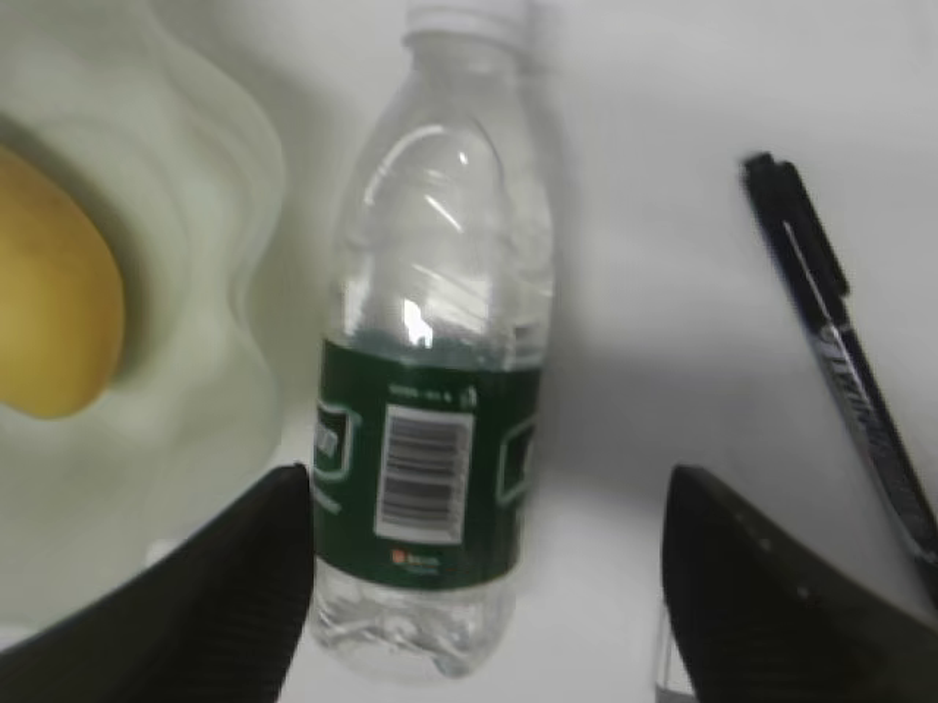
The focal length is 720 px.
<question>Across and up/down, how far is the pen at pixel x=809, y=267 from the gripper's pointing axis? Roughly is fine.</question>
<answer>9 centimetres to the right and 2 centimetres up</answer>
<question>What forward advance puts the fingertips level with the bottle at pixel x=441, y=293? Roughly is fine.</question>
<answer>about 7 centimetres</answer>
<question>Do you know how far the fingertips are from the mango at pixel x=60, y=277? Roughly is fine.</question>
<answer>about 16 centimetres</answer>
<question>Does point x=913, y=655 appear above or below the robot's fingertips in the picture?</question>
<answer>below</answer>
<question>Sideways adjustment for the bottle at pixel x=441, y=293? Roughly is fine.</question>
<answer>1 centimetre to the left</answer>
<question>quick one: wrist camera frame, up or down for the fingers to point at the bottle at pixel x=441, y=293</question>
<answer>up</answer>
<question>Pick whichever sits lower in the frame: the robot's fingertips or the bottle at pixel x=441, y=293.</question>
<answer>the robot's fingertips</answer>
